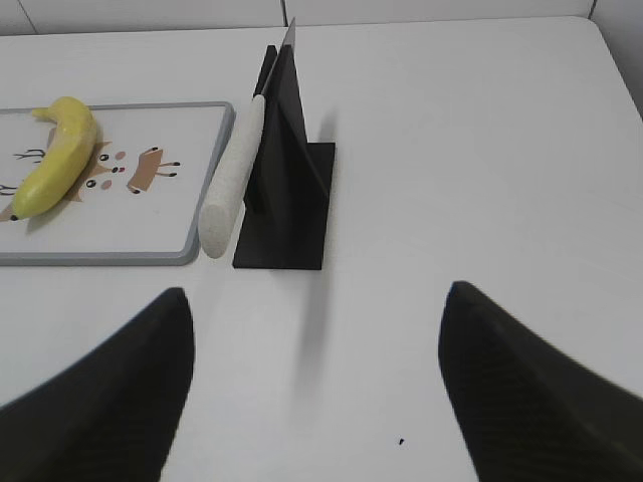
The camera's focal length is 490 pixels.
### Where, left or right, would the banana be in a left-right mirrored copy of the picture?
right

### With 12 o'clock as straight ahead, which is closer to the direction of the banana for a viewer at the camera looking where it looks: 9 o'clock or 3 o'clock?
9 o'clock

